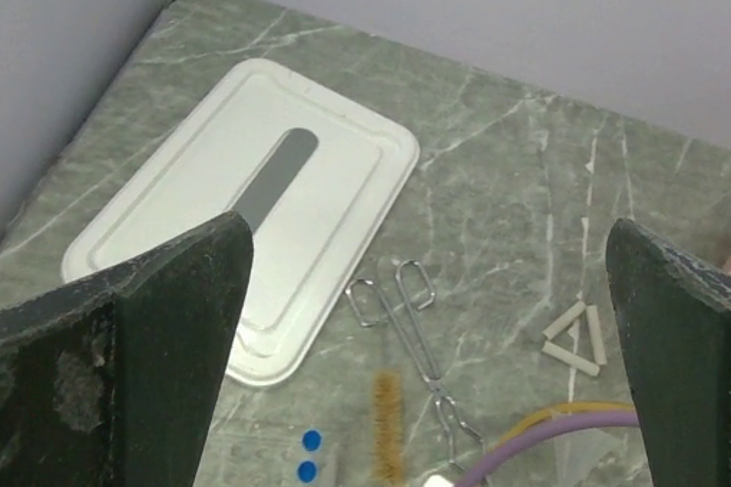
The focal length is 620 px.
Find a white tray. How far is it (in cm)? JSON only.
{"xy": [326, 215], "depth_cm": 58.2}
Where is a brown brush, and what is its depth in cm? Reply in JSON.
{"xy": [389, 387], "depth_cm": 51.0}
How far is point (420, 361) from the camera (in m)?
0.540
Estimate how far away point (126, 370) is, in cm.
9.2
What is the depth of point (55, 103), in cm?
57.2
